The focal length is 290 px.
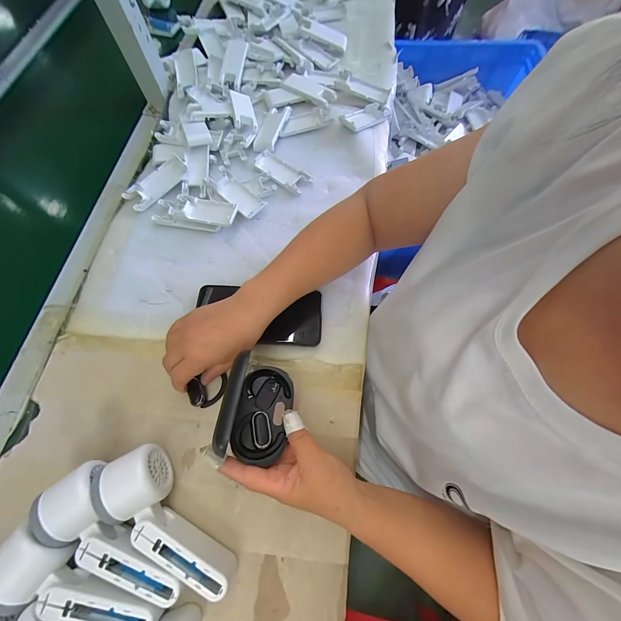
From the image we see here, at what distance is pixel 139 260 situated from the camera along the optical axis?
417 mm

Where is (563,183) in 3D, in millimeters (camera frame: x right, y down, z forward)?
(158, -79, 179)

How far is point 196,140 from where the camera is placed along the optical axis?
457 mm

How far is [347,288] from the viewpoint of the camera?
0.406m

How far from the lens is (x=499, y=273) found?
21.4 cm

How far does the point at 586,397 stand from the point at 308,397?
25.8 cm

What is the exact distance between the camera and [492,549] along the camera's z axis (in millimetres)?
266

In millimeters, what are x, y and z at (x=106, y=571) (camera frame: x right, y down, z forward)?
(-187, 239, 263)

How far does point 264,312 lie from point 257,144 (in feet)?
1.124

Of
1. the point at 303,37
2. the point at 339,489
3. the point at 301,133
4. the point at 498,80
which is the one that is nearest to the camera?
the point at 339,489

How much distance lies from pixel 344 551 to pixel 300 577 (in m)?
0.051

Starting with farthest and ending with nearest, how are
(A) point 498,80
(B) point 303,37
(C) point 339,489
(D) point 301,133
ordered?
(A) point 498,80 → (B) point 303,37 → (D) point 301,133 → (C) point 339,489

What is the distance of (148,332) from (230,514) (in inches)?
9.50

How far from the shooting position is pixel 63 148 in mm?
650

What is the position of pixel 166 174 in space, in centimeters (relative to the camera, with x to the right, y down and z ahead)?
(-22.6, -21.4, 45.2)

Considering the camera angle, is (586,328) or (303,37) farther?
(303,37)

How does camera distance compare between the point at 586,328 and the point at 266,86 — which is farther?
the point at 266,86

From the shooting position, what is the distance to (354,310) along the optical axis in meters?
0.400

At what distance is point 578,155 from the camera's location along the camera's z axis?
17.6 cm

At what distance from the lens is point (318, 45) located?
57.9 centimetres

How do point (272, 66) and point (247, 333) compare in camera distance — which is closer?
point (247, 333)

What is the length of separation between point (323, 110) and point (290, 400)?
492mm

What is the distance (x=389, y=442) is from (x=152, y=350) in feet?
1.066
